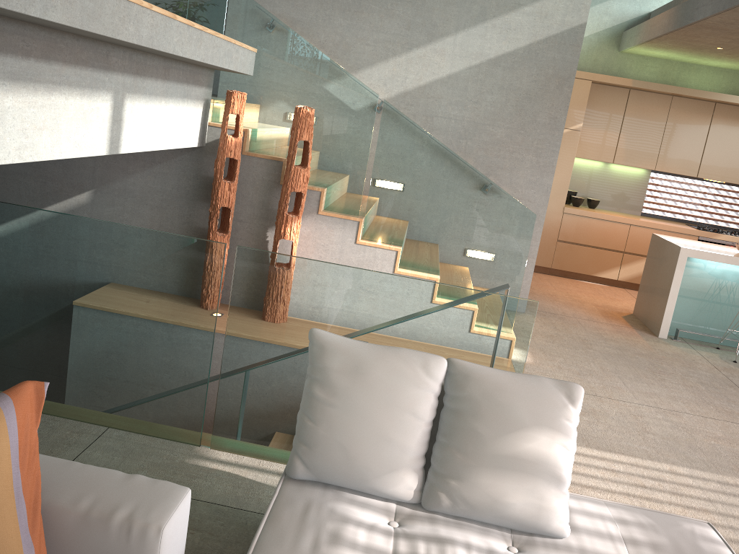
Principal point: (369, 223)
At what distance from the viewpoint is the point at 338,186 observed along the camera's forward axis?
4.87 meters

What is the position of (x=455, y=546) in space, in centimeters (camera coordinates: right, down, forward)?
(26, 97, 192)

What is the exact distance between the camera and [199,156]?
15.9ft

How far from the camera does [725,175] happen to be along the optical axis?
8005 millimetres

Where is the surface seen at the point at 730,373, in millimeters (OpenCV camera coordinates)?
(3059, 1269, 5401)

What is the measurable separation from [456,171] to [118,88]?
8.00 ft

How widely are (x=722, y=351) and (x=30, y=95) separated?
6.07 metres

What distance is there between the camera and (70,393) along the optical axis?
118 inches

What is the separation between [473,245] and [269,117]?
5.99 feet

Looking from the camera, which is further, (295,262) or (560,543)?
(295,262)

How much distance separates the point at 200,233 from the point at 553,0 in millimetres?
3727

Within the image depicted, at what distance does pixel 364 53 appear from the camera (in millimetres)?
6002

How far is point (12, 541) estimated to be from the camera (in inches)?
57.1

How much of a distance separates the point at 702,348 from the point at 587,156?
2.97 meters

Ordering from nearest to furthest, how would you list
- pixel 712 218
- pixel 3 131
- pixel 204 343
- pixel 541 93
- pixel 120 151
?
pixel 3 131 → pixel 204 343 → pixel 120 151 → pixel 541 93 → pixel 712 218

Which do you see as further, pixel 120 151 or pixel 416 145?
pixel 416 145

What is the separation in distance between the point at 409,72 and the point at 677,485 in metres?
4.03

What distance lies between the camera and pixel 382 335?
9.21ft

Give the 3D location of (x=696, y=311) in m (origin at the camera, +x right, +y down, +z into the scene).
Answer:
(3.19, 0.86, 6.22)

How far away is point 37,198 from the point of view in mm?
5044

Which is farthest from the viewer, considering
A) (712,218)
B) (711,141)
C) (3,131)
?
(712,218)

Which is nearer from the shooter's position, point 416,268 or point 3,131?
point 3,131

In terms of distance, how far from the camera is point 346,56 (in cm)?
602
